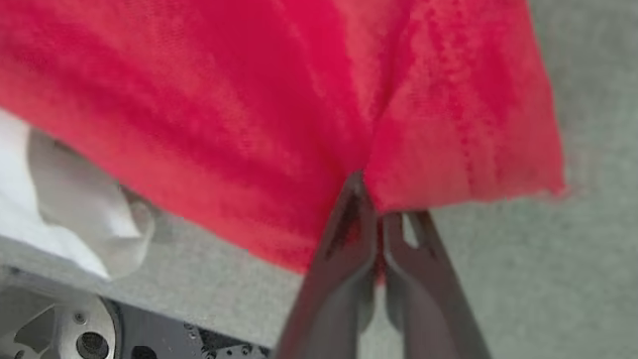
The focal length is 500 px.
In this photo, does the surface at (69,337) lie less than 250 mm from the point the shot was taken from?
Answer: no
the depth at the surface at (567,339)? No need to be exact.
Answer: 131 mm
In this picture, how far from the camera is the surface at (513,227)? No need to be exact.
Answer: 122 mm
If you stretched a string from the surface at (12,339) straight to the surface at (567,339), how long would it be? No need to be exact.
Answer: 341 mm
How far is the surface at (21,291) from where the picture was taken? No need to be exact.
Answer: 380 mm
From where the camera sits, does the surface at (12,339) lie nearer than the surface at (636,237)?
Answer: no
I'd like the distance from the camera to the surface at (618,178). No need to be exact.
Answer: 109 mm
